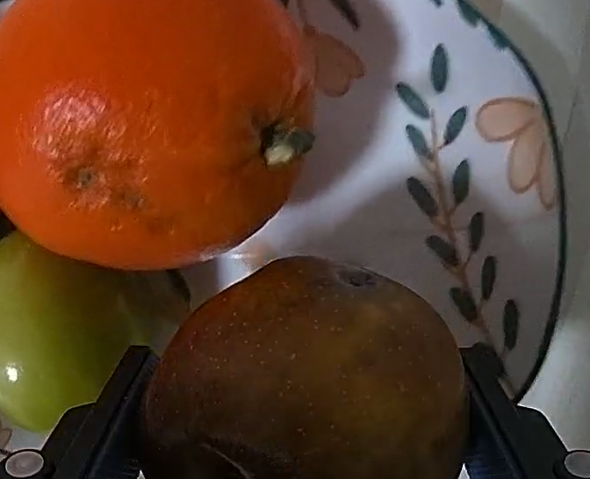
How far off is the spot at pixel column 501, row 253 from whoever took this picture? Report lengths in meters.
The depth is 0.129 meters.

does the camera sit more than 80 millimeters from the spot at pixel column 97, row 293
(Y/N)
Y

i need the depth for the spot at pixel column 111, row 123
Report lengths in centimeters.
Around 9.1 centimeters.

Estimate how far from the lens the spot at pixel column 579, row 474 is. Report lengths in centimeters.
Estimated at 6.9 centimeters.

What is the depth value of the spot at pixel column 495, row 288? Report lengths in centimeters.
The depth is 13.0 centimeters.

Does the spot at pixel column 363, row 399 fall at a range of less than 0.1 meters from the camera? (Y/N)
Y

